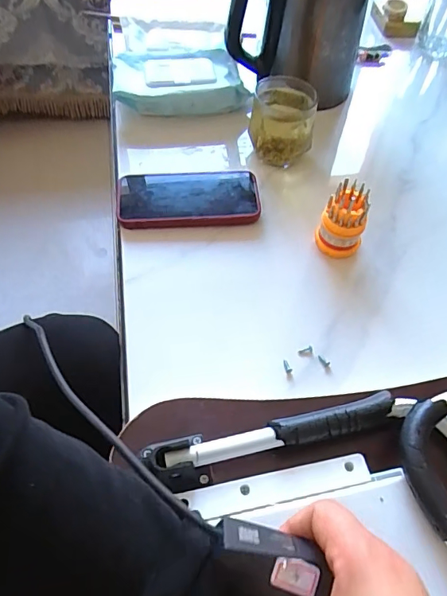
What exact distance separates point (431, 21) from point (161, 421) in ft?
2.628

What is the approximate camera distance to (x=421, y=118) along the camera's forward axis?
26.94 inches

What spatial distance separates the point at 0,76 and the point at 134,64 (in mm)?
792

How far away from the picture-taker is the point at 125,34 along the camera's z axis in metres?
0.746

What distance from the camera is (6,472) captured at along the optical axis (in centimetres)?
20.9

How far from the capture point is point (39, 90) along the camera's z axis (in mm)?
1276

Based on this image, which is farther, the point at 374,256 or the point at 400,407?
the point at 374,256

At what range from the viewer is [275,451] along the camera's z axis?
36.6 centimetres

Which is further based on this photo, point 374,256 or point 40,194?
point 40,194

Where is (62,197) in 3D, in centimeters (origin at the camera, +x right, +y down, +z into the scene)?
(-44.1, -27.5, 128.7)

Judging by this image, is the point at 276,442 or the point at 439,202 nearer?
the point at 276,442

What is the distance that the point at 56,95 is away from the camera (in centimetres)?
127.7

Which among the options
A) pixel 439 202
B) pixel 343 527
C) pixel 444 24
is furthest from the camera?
pixel 444 24

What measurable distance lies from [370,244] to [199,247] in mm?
197

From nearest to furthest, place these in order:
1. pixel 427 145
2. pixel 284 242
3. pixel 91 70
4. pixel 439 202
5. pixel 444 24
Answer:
pixel 284 242 → pixel 439 202 → pixel 427 145 → pixel 444 24 → pixel 91 70

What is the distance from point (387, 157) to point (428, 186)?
74mm

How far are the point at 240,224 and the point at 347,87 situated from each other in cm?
29.3

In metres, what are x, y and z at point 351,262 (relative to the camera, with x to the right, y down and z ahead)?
(0.146, -0.040, 0.507)

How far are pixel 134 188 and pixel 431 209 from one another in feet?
1.204

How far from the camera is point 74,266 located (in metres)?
1.069

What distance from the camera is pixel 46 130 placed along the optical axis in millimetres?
1374

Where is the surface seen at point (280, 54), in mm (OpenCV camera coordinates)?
(81, -342, 643)

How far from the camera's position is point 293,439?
0.358m
